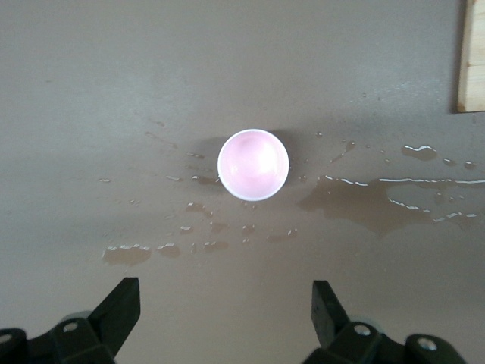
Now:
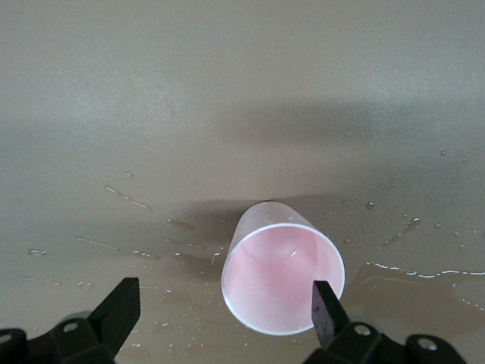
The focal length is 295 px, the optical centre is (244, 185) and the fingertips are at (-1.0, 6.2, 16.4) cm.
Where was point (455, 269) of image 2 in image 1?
[383, 177]
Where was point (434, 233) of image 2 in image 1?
[366, 152]
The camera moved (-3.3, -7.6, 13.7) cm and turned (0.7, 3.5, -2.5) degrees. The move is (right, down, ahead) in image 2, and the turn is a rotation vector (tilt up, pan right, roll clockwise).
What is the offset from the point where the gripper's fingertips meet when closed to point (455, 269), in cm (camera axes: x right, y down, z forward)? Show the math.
Same point in image 1: (383, 177)
Lens distortion: small
Corrected for the turn = (383, 177) rotated by (-0.7, -3.5, 2.5) degrees = (362, 186)
Parallax in x = 362 - 455 = -93 px
Pixels from centre = 362 - 244 = 118 px
Depth = (focal length * move right - pixels from centre * move ahead) / parallax = (295 * (-3.3) - 118 * 13.7) / (-93) = (-973.5 - 1616.6) / (-93) = -2590.1 / (-93) = 27.9 cm
Right of the camera ≈ 20.2 cm
Down from the camera ≈ 8.1 cm
Offset = (right, down, depth) - fingertips = (20.2, 8.1, 27.9) - (-1.0, 6.2, 16.4) = (21.2, 1.9, 11.5) cm
Would closing now pinch that exact spot? no
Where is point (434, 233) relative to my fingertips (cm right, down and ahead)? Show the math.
Same point in image 1: (366, 152)
Lens distortion: small
Corrected for the turn = (366, 152) rotated by (-0.7, -3.5, 2.5) degrees = (346, 161)
Parallax in x = 346 - 434 = -88 px
Pixels from centre = 346 - 244 = 102 px
Depth = (focal length * move right - pixels from centre * move ahead) / parallax = (295 * (-3.3) - 102 * 13.7) / (-88) = (-973.5 - 1397.4) / (-88) = -2370.9 / (-88) = 26.9 cm
Right of the camera ≈ 17.5 cm
Down from the camera ≈ 4.5 cm
Offset = (right, down, depth) - fingertips = (17.5, 4.5, 26.9) - (-1.0, 6.2, 16.4) = (18.5, -1.7, 10.5) cm
Would closing now pinch that exact spot? no
